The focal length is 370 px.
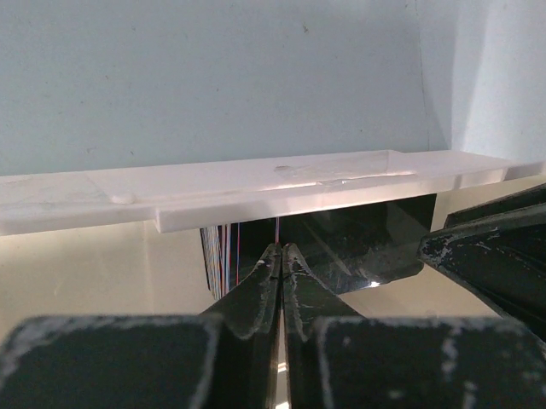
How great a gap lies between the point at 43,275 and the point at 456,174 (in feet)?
0.574

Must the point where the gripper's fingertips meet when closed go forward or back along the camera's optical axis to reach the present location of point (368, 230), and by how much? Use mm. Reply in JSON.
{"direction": "forward", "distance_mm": 25}

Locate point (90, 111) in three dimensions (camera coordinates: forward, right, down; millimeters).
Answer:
(140, -69, -35)

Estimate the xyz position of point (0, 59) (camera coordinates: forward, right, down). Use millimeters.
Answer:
(124, -90, -48)

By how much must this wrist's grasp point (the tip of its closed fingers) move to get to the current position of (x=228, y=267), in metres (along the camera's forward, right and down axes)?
(0.006, -0.022, 0.008)

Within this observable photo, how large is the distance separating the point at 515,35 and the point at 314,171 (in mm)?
171

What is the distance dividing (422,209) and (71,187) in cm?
15.6

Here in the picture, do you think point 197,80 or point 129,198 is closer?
point 129,198

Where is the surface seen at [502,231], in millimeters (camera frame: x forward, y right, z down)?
(136, 87, 10)

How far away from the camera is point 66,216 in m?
0.093

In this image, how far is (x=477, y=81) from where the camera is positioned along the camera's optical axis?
21.8 centimetres

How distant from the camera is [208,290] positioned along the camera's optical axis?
0.615 feet

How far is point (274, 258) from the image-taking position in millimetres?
125

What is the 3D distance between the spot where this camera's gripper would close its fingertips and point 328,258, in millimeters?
32

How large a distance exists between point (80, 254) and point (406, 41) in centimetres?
18.6

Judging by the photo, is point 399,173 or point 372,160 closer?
point 399,173

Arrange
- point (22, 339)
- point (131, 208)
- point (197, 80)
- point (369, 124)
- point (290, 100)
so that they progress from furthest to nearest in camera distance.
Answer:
point (369, 124), point (290, 100), point (197, 80), point (131, 208), point (22, 339)

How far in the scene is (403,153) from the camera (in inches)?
8.22

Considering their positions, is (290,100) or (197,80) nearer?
(197,80)

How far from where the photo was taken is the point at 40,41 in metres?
0.127

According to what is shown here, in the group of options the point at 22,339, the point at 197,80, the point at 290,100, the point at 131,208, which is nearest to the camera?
the point at 22,339

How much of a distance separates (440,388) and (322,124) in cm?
16.4

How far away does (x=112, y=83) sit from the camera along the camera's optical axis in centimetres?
14.0

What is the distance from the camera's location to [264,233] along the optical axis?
15.2cm

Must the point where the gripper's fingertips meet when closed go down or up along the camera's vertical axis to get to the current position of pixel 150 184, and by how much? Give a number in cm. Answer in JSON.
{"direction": "up", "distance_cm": 2.6}

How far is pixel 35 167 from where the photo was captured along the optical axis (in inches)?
5.47
